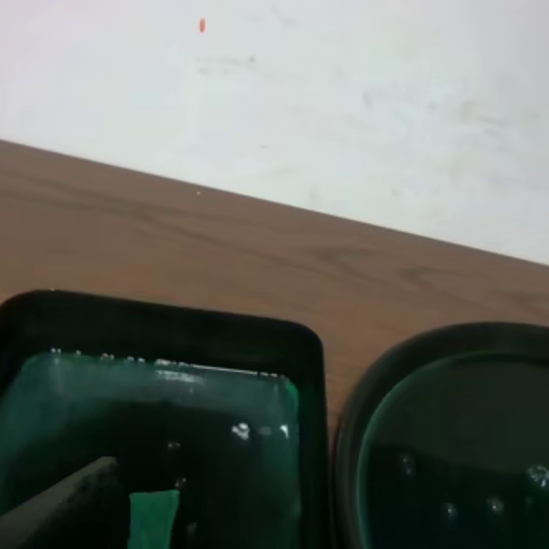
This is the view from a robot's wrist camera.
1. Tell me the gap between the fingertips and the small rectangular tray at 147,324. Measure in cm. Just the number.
27.1
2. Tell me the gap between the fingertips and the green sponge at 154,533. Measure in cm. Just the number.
18.9
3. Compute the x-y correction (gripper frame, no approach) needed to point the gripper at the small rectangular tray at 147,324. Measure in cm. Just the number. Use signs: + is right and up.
(-12.2, -9.1)
